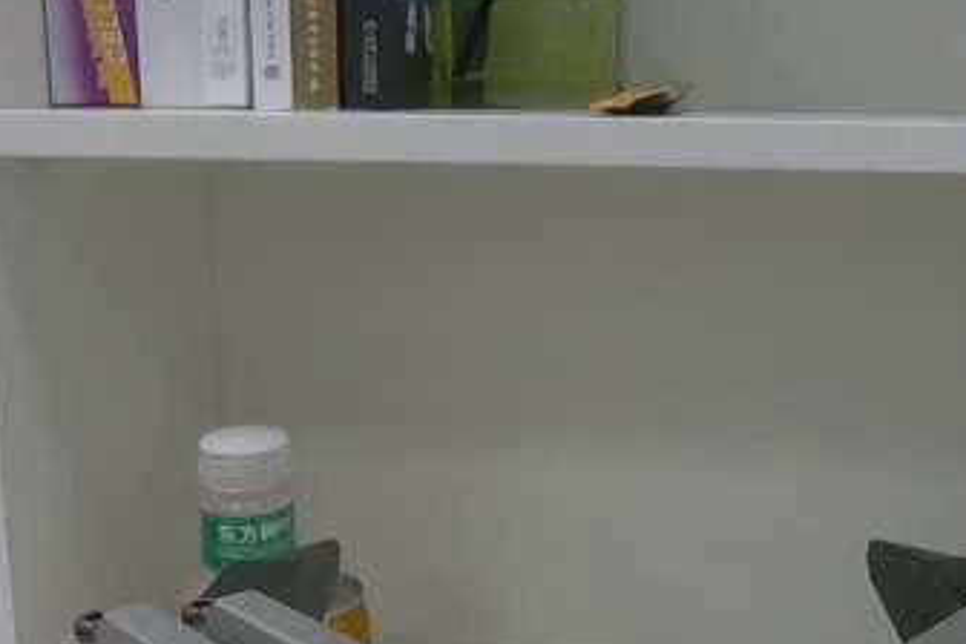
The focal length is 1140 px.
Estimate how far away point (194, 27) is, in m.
0.488
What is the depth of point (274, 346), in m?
0.705
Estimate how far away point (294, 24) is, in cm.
47.8
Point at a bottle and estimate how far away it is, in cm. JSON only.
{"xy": [245, 461], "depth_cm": 48.6}
